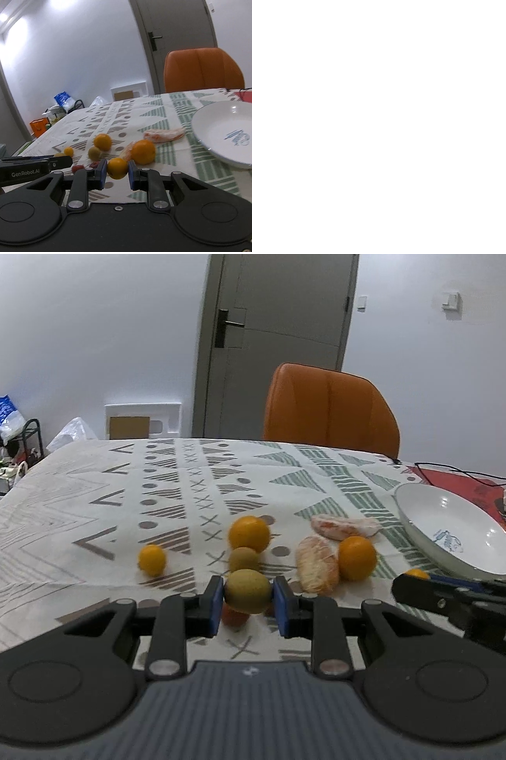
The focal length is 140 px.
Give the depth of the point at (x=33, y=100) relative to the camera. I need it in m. 2.21 m
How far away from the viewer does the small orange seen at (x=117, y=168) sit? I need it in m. 0.12 m
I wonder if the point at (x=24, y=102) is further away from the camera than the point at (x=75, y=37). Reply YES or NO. YES
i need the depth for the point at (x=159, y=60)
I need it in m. 1.54 m
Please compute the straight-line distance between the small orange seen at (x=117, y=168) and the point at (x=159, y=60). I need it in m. 1.68 m
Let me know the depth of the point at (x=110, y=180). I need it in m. 0.23 m
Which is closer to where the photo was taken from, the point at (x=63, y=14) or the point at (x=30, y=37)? the point at (x=63, y=14)
